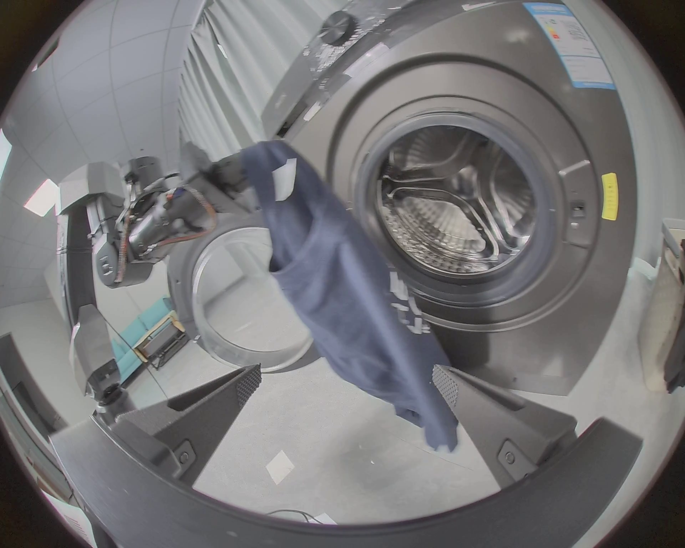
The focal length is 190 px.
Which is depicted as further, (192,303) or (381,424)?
(381,424)

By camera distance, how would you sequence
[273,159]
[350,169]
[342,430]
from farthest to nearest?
[342,430] > [350,169] > [273,159]

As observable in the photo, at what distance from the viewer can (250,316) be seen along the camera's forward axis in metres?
0.399

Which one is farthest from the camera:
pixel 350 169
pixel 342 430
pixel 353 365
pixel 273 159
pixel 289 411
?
pixel 289 411

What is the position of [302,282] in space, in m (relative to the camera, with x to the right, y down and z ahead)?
(-0.042, 0.009, 0.186)

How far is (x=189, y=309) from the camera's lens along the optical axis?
35.2 cm

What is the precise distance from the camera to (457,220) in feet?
1.655

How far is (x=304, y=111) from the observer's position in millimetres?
271

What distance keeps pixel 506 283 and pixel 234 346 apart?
22.86 inches

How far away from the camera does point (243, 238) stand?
0.338 metres

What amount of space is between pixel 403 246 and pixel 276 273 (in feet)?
1.128

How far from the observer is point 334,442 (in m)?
0.448

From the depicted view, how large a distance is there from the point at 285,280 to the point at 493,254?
1.978 ft

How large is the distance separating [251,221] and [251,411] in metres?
0.834

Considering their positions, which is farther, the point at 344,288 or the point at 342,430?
the point at 342,430

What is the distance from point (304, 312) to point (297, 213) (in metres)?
0.105

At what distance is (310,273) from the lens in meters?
0.181

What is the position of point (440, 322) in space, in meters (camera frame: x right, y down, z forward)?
(0.219, 0.111, 0.383)

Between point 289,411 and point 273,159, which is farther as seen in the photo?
point 289,411

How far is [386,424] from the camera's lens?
44.3cm

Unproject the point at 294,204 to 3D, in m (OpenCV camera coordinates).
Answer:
(-0.046, -0.066, 0.168)

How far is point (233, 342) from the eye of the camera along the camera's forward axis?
40.2 cm

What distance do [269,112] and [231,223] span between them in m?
0.266
